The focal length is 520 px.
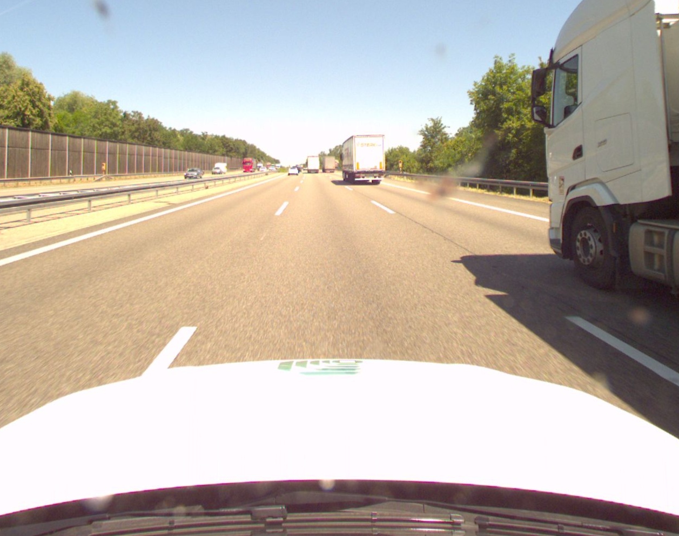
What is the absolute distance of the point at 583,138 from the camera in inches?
256

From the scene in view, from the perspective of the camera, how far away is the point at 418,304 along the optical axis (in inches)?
230

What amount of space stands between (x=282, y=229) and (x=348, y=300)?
6.88 m

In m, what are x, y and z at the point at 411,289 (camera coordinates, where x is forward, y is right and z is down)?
(6.56, 0.84, 0.22)

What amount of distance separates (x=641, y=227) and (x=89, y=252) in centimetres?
858

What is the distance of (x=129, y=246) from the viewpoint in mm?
10163

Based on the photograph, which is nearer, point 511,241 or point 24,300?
point 24,300

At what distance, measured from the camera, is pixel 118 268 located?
7.96 metres

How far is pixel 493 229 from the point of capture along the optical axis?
41.3ft

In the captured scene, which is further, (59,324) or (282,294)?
(282,294)

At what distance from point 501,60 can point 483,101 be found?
322 centimetres

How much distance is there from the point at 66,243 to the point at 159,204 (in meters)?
11.2

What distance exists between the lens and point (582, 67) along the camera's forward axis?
6.24 m

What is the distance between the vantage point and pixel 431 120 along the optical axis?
61.1m

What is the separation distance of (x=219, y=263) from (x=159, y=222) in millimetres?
6992

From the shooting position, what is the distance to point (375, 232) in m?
11.9

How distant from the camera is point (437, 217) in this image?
15191 mm

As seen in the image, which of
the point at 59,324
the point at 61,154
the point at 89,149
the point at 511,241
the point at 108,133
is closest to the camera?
the point at 59,324

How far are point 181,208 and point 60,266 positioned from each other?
11220mm

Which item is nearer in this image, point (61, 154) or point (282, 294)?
point (282, 294)

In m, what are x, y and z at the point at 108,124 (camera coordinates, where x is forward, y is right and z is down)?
(69.28, -32.42, -19.53)

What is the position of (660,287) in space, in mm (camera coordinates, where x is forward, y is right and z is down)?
(5428, 3120, 151)

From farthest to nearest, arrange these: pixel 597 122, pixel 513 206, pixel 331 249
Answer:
pixel 513 206 → pixel 331 249 → pixel 597 122
